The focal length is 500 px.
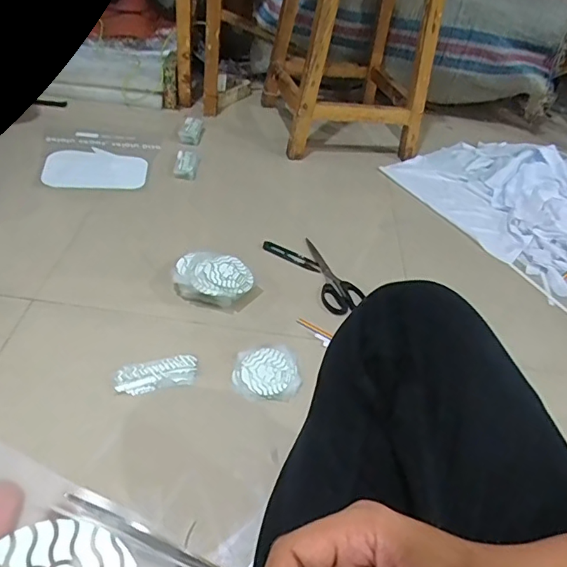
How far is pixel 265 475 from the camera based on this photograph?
23.87 inches

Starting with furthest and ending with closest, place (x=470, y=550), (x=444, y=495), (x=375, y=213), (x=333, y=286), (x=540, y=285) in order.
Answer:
1. (x=375, y=213)
2. (x=540, y=285)
3. (x=333, y=286)
4. (x=444, y=495)
5. (x=470, y=550)

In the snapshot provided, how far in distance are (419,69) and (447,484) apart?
1048mm

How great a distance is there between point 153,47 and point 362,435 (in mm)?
1159

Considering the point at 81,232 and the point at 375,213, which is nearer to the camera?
the point at 81,232

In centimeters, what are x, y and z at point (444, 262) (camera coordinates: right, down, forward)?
(31.6, -4.1, 98.9)

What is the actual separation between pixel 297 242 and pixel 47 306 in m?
0.449

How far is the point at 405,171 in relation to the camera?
1.212 meters

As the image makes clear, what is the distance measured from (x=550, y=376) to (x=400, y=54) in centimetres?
89.8

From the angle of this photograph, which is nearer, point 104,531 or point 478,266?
point 104,531

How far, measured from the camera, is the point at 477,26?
4.254 feet

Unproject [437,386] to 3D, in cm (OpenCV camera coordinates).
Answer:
(12.9, 8.6, 42.0)

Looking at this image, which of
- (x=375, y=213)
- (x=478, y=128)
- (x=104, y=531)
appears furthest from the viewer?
(x=478, y=128)

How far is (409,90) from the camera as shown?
48.48 inches

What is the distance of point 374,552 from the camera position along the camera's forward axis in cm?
25.3

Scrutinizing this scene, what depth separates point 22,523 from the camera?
0.625 ft

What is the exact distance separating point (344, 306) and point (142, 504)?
0.437 meters

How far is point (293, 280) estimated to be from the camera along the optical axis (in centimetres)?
87.5

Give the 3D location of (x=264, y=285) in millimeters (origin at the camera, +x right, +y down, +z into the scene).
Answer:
(-32, 4, 855)

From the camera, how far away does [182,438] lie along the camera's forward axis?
2.056ft

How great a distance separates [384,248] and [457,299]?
561 millimetres

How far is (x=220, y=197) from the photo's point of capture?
3.413 feet
